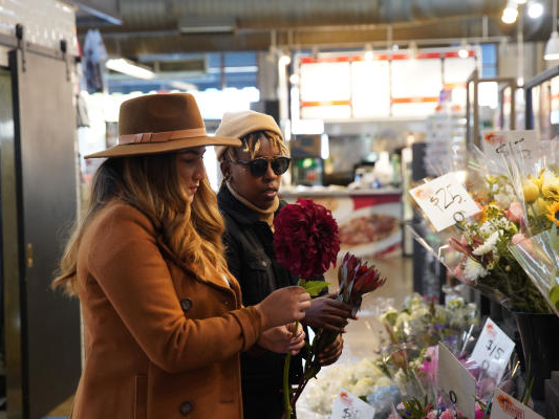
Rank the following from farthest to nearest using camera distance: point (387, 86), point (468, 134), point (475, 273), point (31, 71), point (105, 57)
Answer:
point (387, 86) → point (105, 57) → point (468, 134) → point (31, 71) → point (475, 273)

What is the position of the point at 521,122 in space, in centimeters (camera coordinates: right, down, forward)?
(379, -137, 1086)

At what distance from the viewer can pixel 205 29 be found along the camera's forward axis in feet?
32.8

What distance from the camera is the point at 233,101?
14618 mm

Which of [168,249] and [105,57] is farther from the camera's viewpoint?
[105,57]

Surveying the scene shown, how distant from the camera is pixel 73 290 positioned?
5.43 feet

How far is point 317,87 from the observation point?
11.3m

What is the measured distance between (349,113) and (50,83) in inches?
300

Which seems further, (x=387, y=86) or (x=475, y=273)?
(x=387, y=86)

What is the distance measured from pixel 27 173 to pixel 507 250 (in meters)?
3.08

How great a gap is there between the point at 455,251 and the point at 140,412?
106 cm

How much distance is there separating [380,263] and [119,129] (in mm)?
9409

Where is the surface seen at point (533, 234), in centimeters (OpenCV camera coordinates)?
(62, 6, 169)

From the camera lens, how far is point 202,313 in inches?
57.2

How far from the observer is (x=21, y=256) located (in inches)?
158

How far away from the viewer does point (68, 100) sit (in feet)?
15.3

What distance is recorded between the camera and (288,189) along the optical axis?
11741 millimetres

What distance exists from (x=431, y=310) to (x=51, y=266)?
2.38 m

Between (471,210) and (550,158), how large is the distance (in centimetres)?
27

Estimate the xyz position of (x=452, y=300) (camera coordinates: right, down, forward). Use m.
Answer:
(0.78, 0.41, 3.14)

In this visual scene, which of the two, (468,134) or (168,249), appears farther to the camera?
(468,134)

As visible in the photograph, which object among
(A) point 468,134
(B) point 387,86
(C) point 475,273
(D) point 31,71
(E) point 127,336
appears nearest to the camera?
(E) point 127,336

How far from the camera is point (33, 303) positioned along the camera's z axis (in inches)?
162
